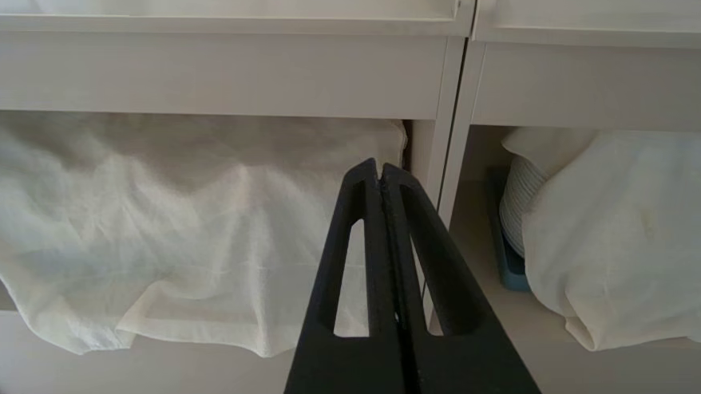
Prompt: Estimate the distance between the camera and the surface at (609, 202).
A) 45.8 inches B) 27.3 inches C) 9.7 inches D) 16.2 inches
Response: B

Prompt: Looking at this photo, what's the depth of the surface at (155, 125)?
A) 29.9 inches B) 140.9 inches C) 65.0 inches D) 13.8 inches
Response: A

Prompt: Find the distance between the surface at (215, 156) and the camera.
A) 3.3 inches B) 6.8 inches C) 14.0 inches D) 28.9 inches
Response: D

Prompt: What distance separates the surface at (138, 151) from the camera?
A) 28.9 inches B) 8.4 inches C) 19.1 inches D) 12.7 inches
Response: A

